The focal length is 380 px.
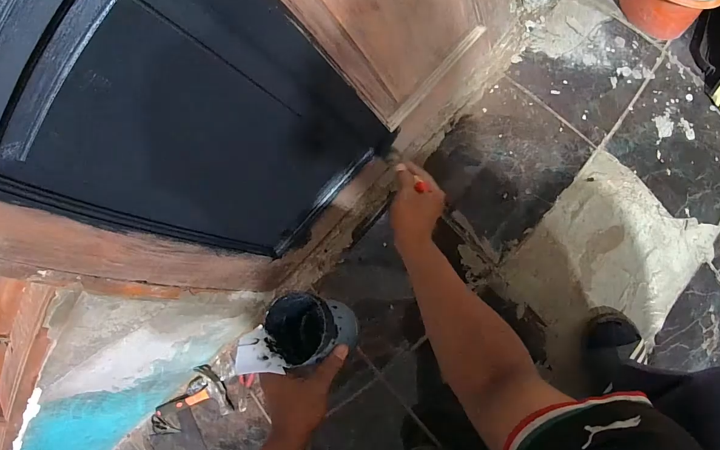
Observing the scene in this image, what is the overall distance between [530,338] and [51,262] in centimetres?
75.9

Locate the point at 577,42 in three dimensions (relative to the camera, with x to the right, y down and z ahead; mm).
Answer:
(472, -372, 630)

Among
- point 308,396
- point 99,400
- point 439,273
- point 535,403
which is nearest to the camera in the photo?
point 535,403

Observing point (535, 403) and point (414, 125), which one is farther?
point (414, 125)

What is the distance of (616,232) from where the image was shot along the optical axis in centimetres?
56.7

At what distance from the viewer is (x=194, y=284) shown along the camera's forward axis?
605 mm

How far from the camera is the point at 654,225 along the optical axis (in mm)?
533

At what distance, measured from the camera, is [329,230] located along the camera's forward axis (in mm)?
774

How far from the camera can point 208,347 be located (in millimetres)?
814

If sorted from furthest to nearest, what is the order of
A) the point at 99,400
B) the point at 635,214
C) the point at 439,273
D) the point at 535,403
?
the point at 99,400, the point at 635,214, the point at 439,273, the point at 535,403

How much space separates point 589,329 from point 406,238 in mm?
366

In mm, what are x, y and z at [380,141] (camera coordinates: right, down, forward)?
(37, -149, 661)

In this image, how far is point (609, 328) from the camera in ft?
1.696

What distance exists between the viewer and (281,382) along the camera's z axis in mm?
396

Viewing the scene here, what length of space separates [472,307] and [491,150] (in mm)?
358

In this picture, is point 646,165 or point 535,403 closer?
point 535,403

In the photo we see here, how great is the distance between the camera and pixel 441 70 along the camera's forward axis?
2.084ft

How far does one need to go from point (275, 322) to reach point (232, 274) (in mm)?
259

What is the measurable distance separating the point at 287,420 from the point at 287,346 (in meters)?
0.101

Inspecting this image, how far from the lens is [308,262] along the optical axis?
0.806 meters

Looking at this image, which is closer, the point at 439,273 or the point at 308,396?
the point at 308,396

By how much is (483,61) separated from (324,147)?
0.396 metres

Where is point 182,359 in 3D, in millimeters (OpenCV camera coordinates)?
(-416, 334, 784)
